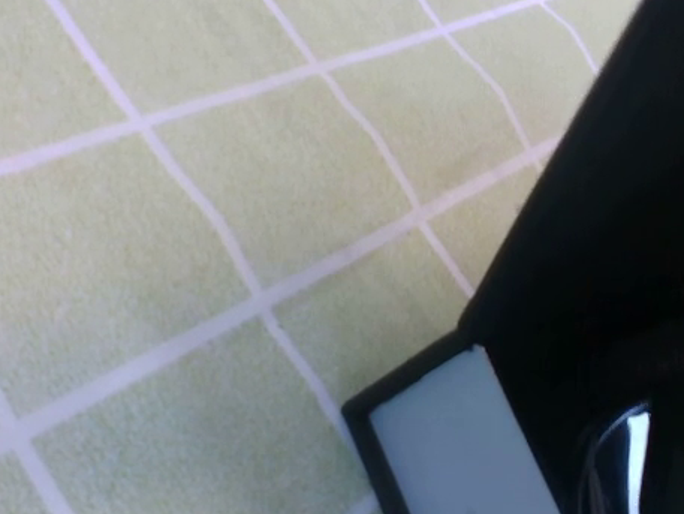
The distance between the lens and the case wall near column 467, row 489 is 0.138 m.
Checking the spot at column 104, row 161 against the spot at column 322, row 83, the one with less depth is the spot at column 104, row 161.
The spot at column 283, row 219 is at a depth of 0.171 m.
